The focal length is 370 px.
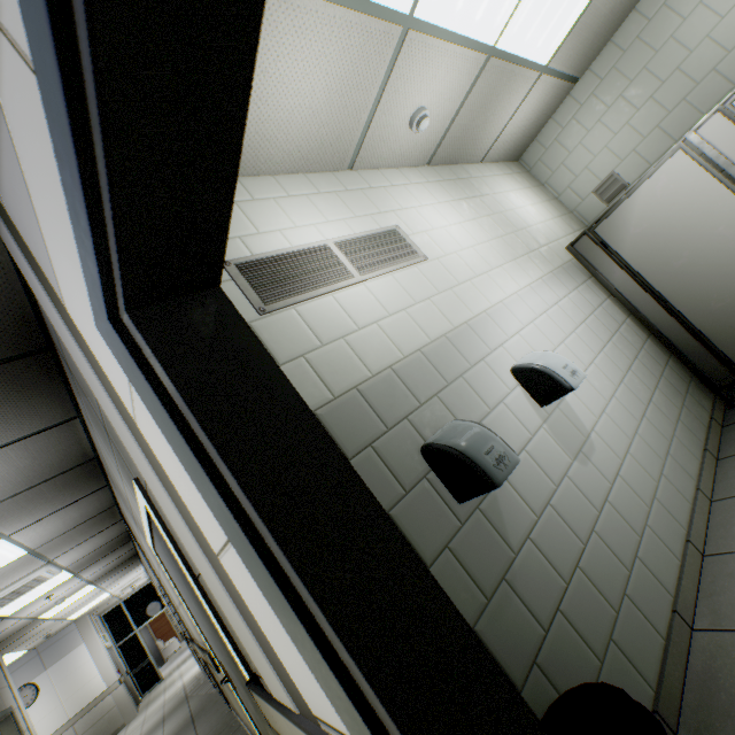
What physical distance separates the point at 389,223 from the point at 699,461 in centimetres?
278

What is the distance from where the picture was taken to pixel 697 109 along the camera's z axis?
3.44 m

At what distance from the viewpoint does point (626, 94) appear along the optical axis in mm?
3730

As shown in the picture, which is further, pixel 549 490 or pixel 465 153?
pixel 465 153

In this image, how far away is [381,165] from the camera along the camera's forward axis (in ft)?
9.61

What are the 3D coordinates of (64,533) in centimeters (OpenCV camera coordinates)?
(-404, 221, 490)

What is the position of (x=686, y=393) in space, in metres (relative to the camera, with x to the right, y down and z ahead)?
(2.69, 0.22, 3.11)

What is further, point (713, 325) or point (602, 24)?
point (602, 24)

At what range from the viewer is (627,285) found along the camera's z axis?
332 cm

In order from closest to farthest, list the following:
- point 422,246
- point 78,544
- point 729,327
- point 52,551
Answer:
point 422,246 → point 729,327 → point 52,551 → point 78,544

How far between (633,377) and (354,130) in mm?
2754

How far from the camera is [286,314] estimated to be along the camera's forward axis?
1.76 meters

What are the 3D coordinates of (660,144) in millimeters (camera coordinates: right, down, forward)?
(2950, -2246, 3695)

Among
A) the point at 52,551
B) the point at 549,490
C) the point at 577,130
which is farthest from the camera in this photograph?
the point at 52,551

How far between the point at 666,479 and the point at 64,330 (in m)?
3.26

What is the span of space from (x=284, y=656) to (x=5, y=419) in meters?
2.77

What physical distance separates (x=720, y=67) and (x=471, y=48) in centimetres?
255

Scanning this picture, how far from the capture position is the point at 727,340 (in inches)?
118

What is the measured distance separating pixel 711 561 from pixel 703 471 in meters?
0.77

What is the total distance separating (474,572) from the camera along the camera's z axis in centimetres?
146

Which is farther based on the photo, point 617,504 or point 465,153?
point 465,153

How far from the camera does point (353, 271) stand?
2111 millimetres

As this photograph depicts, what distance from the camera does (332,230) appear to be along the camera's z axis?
226cm
